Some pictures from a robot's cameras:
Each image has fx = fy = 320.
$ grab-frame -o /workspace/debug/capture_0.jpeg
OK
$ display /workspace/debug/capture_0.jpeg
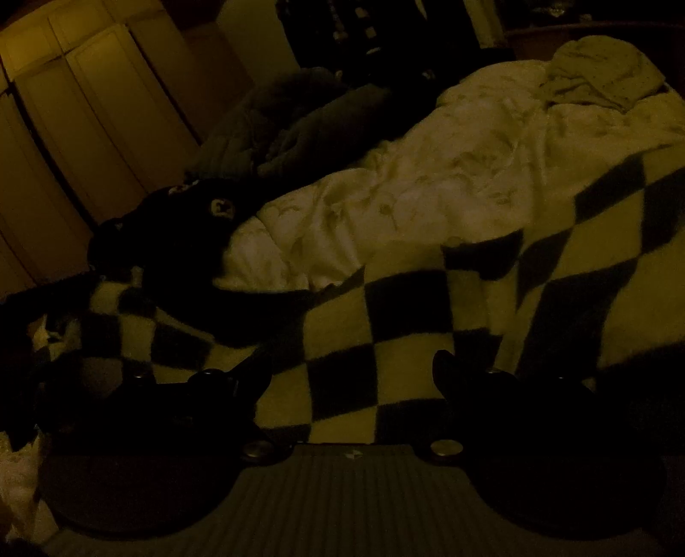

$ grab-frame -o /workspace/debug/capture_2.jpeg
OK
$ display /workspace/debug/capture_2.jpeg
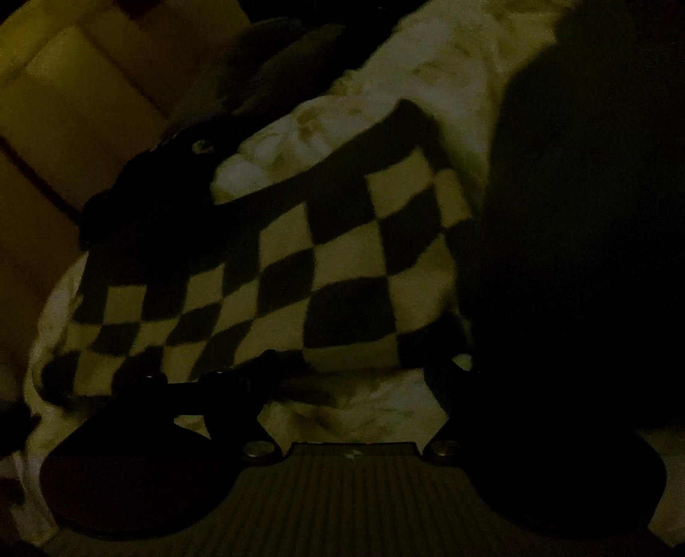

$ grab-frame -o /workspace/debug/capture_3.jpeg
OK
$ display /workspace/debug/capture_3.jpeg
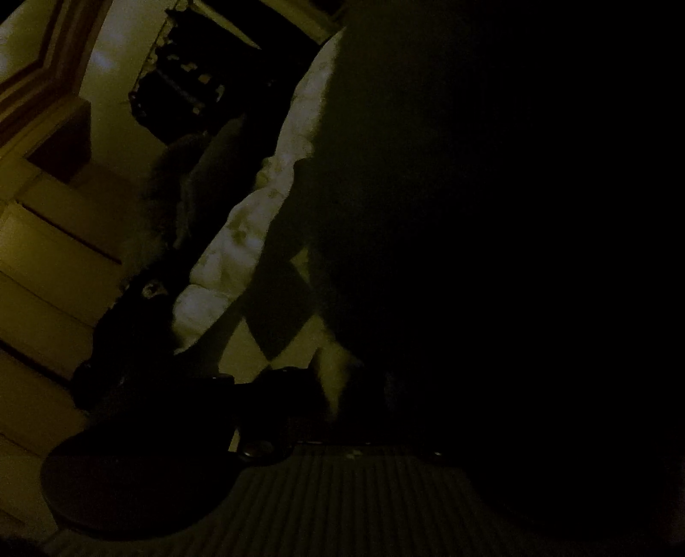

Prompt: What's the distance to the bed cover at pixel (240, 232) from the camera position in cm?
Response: Depth: 39.2 cm.

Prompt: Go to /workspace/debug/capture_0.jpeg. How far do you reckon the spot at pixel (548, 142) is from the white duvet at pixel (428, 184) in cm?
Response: 19.6 cm

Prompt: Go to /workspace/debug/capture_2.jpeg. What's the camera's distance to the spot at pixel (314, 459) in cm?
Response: About 5.7 cm from the camera.

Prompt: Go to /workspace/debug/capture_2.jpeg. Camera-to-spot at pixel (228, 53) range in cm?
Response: 53.5 cm or so.

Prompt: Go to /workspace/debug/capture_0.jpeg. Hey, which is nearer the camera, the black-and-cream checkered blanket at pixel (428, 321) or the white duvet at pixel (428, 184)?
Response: The nearer one is the black-and-cream checkered blanket.

